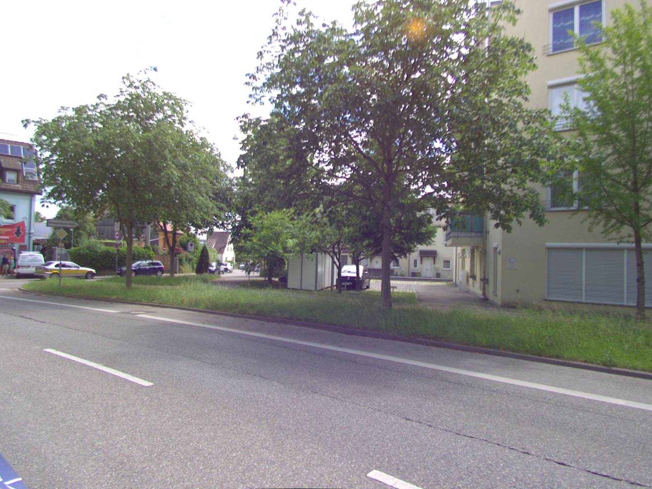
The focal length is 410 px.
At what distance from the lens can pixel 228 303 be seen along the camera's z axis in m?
12.4

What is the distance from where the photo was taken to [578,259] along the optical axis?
15166 millimetres

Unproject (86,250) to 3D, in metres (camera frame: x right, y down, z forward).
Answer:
(-20.29, 0.53, 33.24)

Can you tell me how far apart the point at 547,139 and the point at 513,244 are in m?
9.01

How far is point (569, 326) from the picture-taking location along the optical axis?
7655 millimetres

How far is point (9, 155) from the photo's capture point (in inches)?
1467

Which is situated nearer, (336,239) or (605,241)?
(605,241)

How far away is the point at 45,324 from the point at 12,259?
31047mm

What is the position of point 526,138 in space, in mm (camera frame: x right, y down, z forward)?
(4294, -2221, 8995)

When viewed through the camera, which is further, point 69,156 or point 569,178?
point 69,156

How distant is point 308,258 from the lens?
21423mm

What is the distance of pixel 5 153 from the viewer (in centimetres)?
3718

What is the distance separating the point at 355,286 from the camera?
22063mm

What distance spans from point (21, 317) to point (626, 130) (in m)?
18.7

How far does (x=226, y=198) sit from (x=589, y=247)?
68.6ft

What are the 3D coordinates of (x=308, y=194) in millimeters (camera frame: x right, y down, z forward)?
(-540, -1473, 12182)

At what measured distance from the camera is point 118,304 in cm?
1370

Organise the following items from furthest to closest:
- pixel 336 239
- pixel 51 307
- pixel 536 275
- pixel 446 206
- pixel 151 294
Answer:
pixel 336 239, pixel 536 275, pixel 151 294, pixel 51 307, pixel 446 206

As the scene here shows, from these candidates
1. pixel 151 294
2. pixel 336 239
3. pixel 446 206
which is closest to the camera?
pixel 446 206

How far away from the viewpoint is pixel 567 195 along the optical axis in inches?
502

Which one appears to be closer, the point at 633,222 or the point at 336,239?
the point at 633,222

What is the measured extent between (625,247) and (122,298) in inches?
690

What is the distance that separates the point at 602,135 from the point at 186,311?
1361cm
